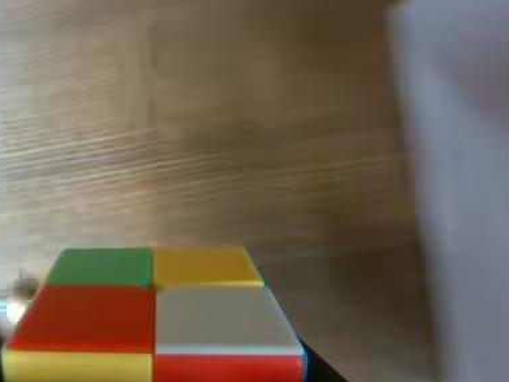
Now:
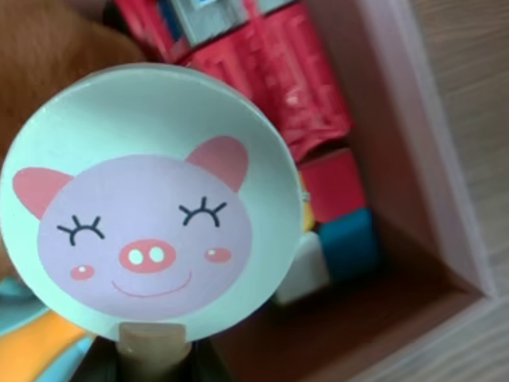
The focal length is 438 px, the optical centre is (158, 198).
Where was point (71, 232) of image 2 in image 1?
out of view
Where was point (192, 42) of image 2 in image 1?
out of view
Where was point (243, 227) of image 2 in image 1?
out of view
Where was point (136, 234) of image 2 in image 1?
out of view
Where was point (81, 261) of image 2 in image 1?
out of view
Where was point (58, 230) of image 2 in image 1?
out of view
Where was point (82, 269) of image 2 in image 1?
out of view
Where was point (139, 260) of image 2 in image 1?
out of view
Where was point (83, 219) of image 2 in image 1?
out of view
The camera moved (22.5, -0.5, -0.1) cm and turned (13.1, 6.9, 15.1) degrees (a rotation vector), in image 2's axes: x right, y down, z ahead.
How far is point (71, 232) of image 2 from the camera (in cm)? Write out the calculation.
In image 1: out of view, so can't triangulate
Depth by eye ~ 7.4 cm
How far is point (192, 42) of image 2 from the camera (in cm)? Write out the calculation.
In image 1: out of view, so can't triangulate
Depth by eye ~ 14.0 cm
